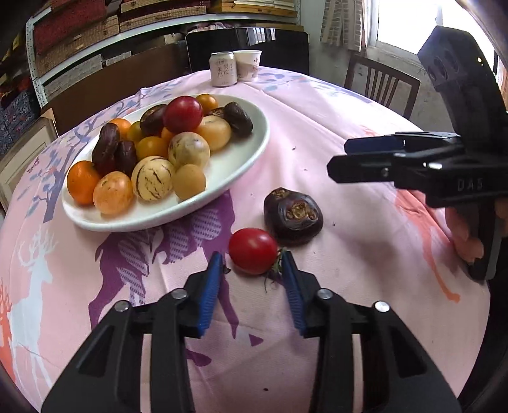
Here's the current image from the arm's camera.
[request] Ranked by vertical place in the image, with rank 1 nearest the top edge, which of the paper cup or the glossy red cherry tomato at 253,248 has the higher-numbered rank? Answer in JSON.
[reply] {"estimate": "the glossy red cherry tomato"}
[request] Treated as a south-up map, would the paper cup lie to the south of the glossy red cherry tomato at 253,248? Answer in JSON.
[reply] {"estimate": "yes"}
